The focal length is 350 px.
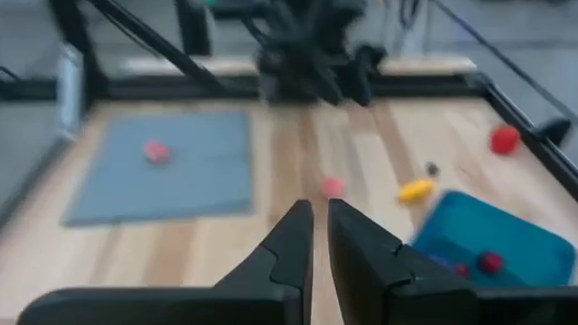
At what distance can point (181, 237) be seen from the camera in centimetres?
41.6

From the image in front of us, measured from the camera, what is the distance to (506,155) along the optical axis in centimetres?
53.8

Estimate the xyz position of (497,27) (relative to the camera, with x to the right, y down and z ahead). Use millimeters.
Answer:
(1971, -1272, 3281)

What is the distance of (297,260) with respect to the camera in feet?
0.226

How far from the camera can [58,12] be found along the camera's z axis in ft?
1.757

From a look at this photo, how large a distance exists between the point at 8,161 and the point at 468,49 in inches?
126.06

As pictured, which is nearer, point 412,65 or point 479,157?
point 479,157

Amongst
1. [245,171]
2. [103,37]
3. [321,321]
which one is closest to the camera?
[321,321]

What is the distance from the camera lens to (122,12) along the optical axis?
543 millimetres

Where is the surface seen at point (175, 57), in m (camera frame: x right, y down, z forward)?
(-0.194, -0.180, 0.594)

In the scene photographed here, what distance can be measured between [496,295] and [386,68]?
738 mm

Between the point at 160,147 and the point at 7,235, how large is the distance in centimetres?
20.7

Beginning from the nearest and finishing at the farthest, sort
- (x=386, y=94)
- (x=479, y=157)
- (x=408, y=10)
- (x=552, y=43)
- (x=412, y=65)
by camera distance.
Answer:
(x=479, y=157) → (x=386, y=94) → (x=412, y=65) → (x=408, y=10) → (x=552, y=43)

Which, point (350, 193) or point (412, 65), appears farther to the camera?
point (412, 65)

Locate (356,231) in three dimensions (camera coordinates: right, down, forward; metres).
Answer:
(0.016, 0.016, 0.083)

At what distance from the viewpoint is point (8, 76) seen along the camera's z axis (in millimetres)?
658

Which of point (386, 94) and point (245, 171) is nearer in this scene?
point (245, 171)

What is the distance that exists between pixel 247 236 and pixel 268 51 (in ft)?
0.707

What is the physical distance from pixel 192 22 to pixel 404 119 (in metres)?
0.622

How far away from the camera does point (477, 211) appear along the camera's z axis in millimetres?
380

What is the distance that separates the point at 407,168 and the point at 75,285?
437 mm

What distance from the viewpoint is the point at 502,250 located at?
1.247 ft

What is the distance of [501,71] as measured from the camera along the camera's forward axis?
8.559ft
